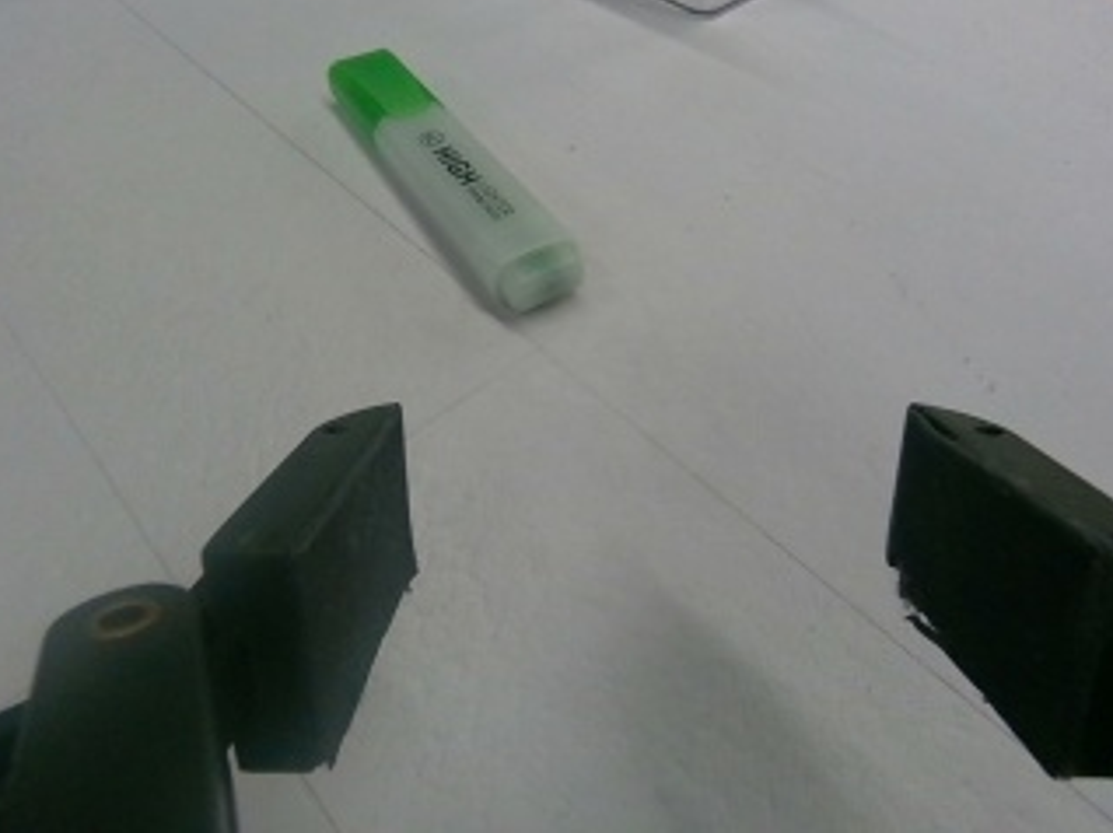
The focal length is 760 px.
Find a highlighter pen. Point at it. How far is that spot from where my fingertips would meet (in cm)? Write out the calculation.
Where the fingertips would meet: pixel (643, 456), depth ≈ 11.2 cm
Highlighter pen: pixel (488, 222), depth ≈ 19.4 cm
Forward = object depth - fingertip depth = 19.4 - 11.2 = 8.2 cm
Right of the fingertips ≈ -3.3 cm
Down from the fingertips ≈ -5.5 cm
Straight-line distance = √(forward² + right² + down²) = √(8.2² + (-3.3)² + (-5.5)²) = 10.4 cm
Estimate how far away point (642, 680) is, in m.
0.141
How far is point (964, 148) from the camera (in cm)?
24.3
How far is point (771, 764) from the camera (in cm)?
13.3
